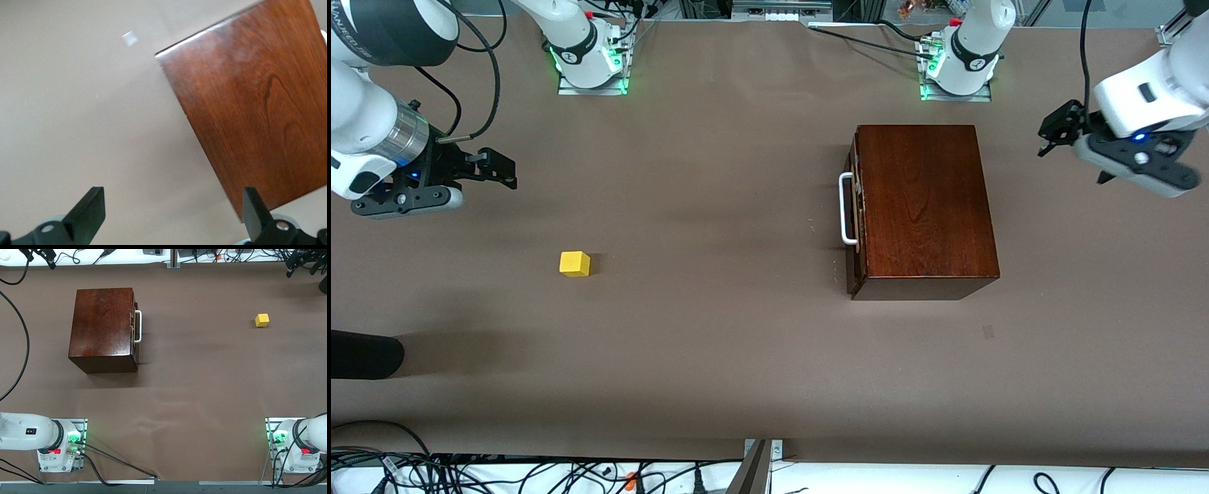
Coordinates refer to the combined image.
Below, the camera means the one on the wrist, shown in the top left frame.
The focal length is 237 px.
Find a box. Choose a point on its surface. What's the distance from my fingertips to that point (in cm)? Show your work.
Where the fingertips would meet: pixel (173, 192), depth ≈ 16.4 cm
Box: pixel (266, 95), depth ≈ 39.0 cm
Forward = object depth - fingertip depth = 39.0 - 16.4 = 22.6 cm
Right of the fingertips ≈ 13.9 cm
Down from the fingertips ≈ -7.6 cm
Straight-line distance = √(forward² + right² + down²) = √(22.6² + 13.9² + (-7.6)²) = 27.6 cm
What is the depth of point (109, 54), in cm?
57.5
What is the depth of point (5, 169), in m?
0.62
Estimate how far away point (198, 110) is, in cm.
39.2
